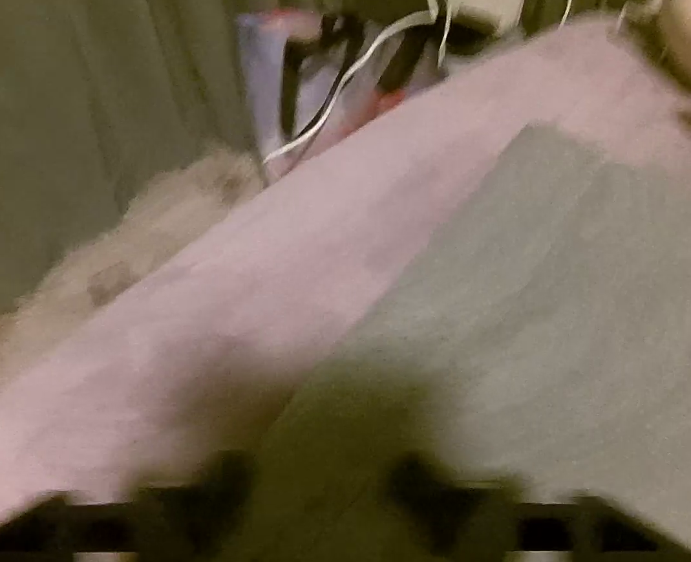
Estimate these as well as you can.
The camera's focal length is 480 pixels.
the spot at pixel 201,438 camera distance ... 164 millimeters
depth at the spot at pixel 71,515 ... 71 millimeters
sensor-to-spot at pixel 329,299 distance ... 208 millimeters
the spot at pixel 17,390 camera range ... 184 millimeters
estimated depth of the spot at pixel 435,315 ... 200 millimeters
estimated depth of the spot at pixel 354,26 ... 699 millimeters
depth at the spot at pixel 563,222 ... 237 millimeters
